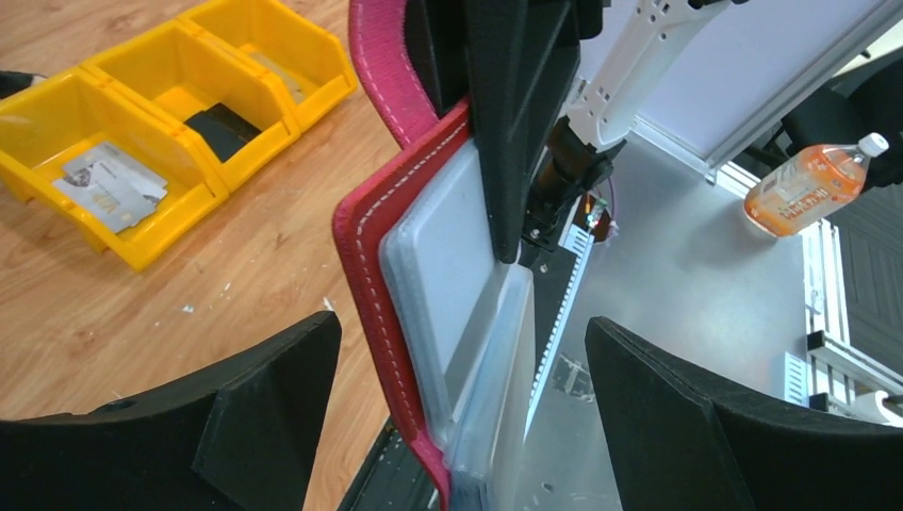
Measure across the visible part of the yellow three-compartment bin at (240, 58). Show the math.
Physical size ≈ 18.9 cm
Edge pixels: (116, 47), (235, 187)
Size in the image = √((235 - 116)² + (187 - 47)²) = 184 px
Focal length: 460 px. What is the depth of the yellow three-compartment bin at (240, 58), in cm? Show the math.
Depth = focal length · physical size / size in the image = 460 · 18.9 / 184 = 47.2 cm
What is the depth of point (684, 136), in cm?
84.5
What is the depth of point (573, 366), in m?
0.551
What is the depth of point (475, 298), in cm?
12.3
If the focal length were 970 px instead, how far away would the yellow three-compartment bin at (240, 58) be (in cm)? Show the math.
Depth = focal length · physical size / size in the image = 970 · 18.9 / 184 = 99.6 cm
